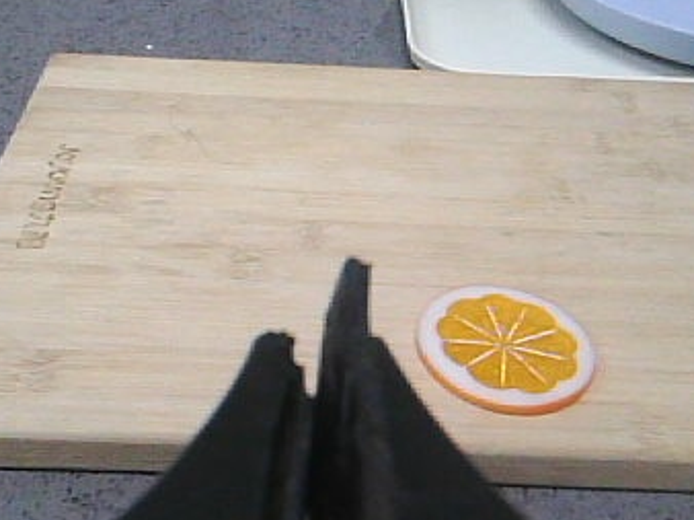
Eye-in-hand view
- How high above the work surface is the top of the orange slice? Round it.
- roughly 0.02 m
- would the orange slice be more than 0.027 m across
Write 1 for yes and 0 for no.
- 1
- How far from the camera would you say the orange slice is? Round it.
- roughly 0.33 m
